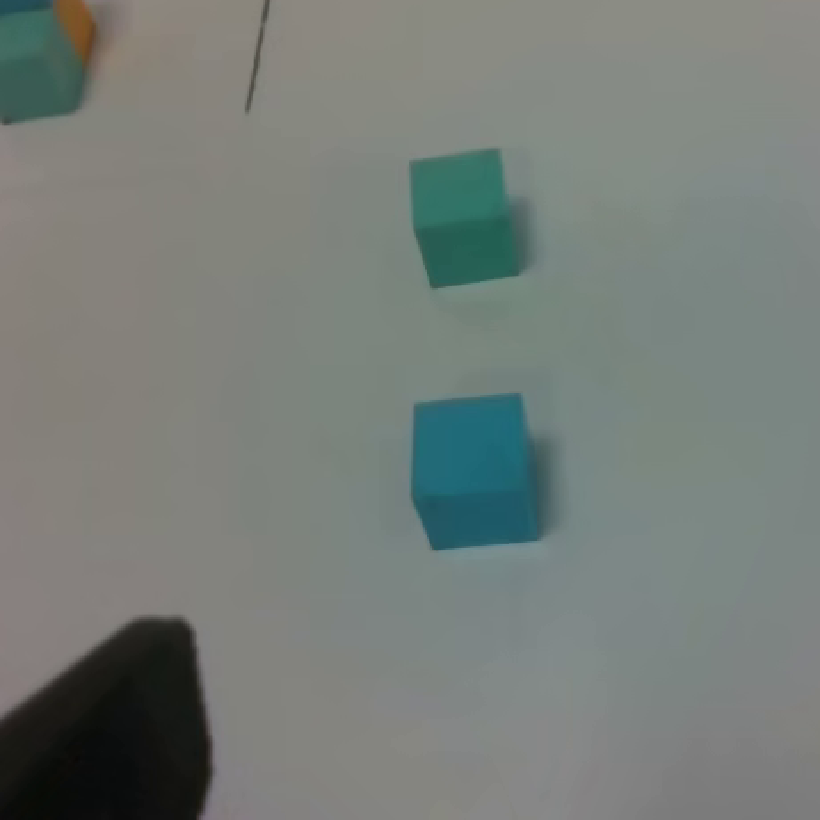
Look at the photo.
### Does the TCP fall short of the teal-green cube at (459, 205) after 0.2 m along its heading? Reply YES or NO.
YES

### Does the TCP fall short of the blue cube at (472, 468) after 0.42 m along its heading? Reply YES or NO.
NO

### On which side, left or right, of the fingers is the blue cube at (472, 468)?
left

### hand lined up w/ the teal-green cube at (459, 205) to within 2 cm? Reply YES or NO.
NO

